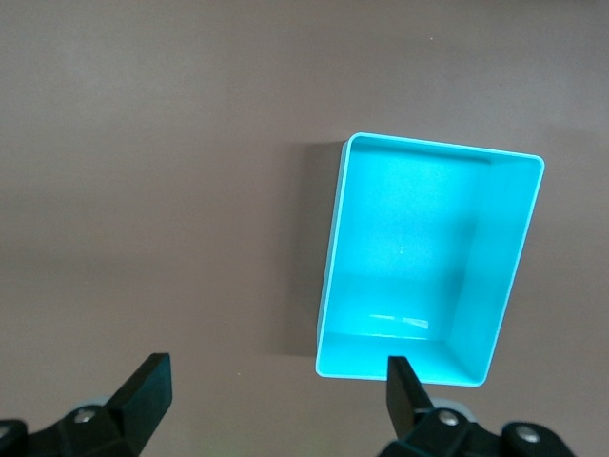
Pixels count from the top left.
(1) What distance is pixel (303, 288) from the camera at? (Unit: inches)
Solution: That's 22.2 inches.
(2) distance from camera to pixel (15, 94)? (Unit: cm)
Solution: Maybe 47.7 centimetres.
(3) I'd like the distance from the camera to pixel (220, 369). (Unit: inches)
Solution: The depth is 23.2 inches.
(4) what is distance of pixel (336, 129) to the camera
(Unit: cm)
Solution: Close to 50.8 centimetres.
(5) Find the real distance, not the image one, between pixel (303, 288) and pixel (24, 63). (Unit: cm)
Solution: My estimate is 47.8 centimetres.
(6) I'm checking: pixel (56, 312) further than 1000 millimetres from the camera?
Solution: No
